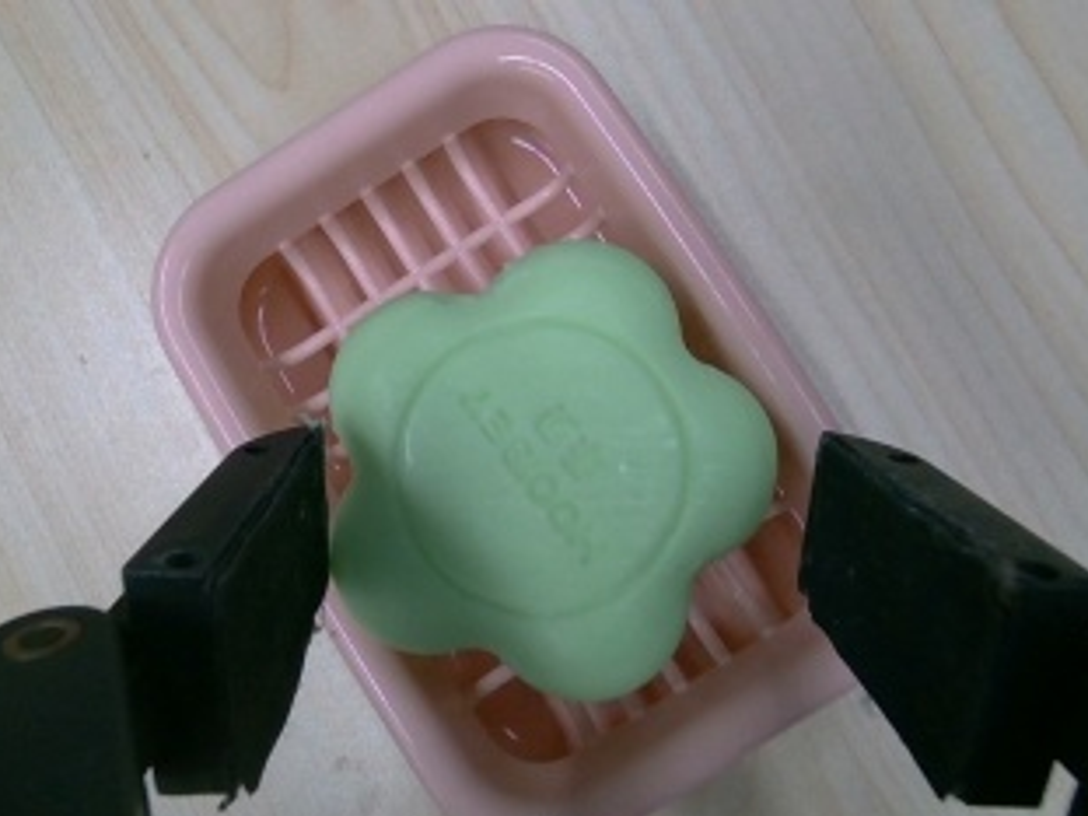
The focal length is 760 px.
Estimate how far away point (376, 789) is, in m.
0.152
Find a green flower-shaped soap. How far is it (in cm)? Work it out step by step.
Position in the image: (561, 453)
Opposite edges: (549, 247), (557, 691)
Size in pixels = √((557 - 549)² + (691 - 247)²) = 444 px
Physical size ≈ 6.3 cm
Distance from the camera = focal length × physical size / size in pixels = 760 × 6.3 / 444 = 10.8 cm
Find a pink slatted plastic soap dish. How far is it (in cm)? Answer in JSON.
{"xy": [484, 159], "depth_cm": 13.8}
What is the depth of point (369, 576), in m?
0.106
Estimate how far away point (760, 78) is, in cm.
15.2
